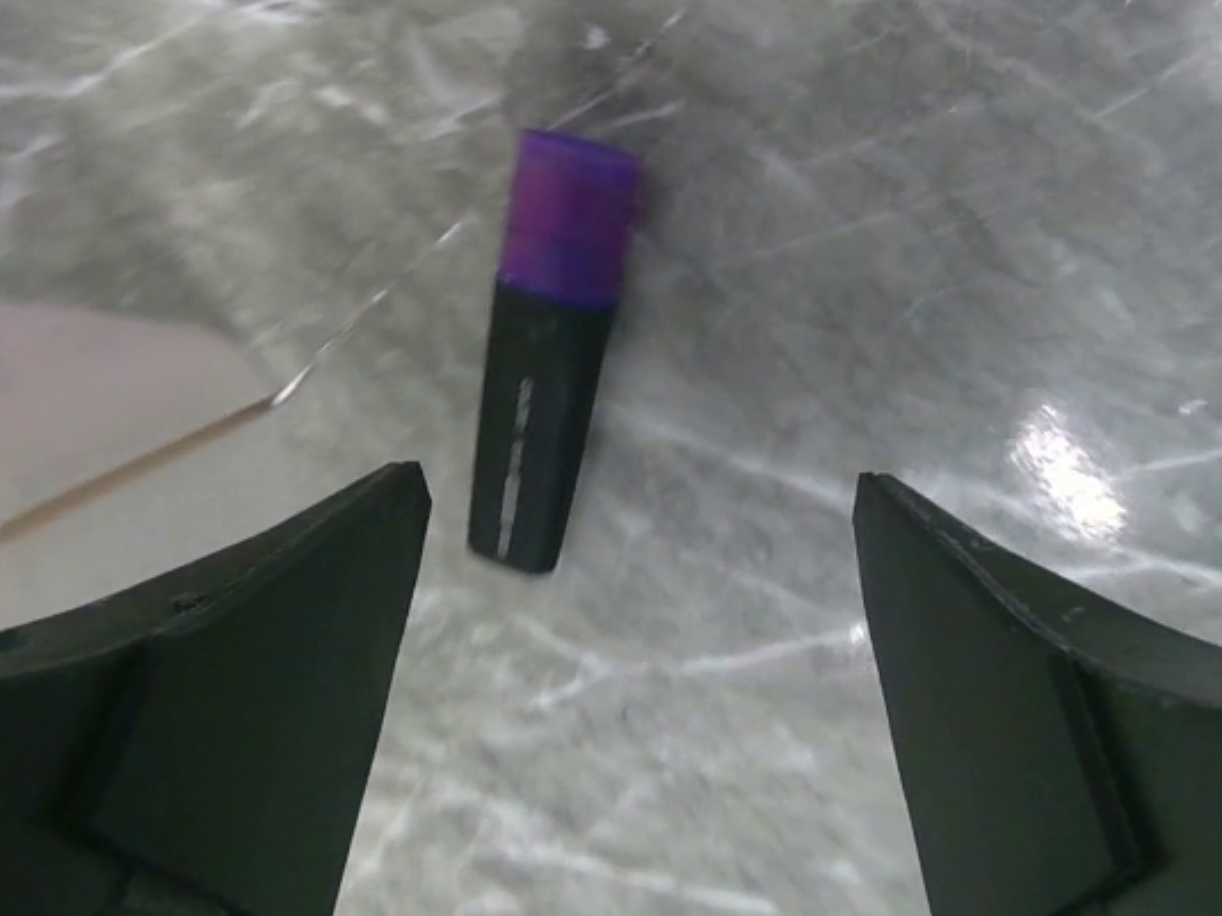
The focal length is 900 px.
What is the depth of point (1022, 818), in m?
0.080
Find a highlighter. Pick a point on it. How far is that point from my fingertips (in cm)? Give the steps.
Where the fingertips would meet: at (639, 491), depth ≈ 14.9 cm
Highlighter: at (574, 186), depth ≈ 18.1 cm
Ahead = object depth - fingertip depth = 18.1 - 14.9 = 3.2 cm
Right of the fingertips ≈ -1.5 cm
Down from the fingertips ≈ -5.8 cm
Straight-line distance = √(ahead² + right² + down²) = √(3.2² + (-1.5)² + (-5.8)²) = 6.8 cm
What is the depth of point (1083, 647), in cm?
7.8
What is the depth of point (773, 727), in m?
0.228
